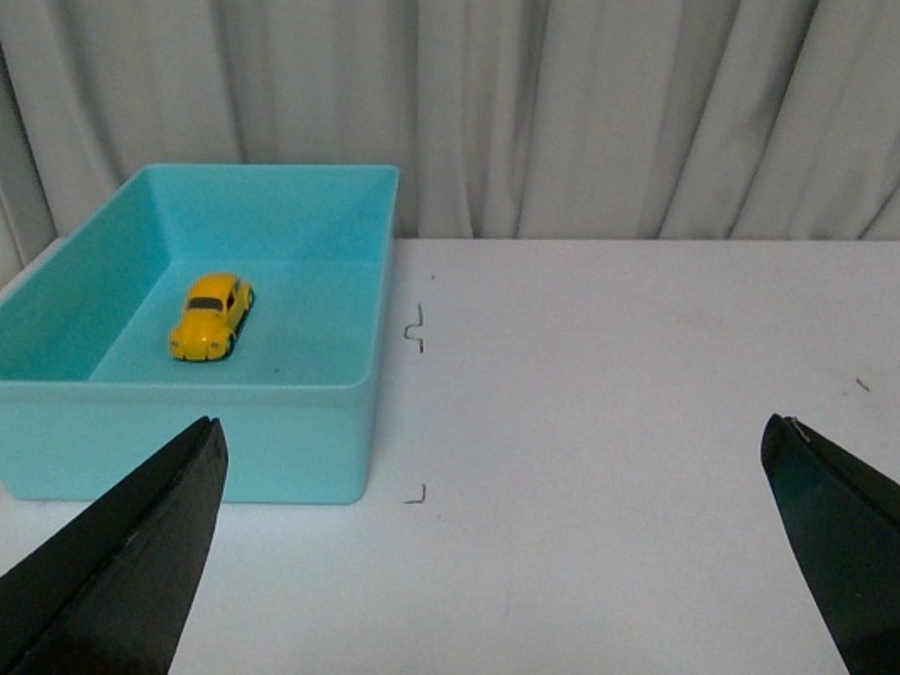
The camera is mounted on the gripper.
the yellow beetle toy near column 210, row 316 left-right relation to gripper: left
jaw tips to the yellow beetle toy near column 210, row 316 forward along the gripper's axis: 35.6 centimeters
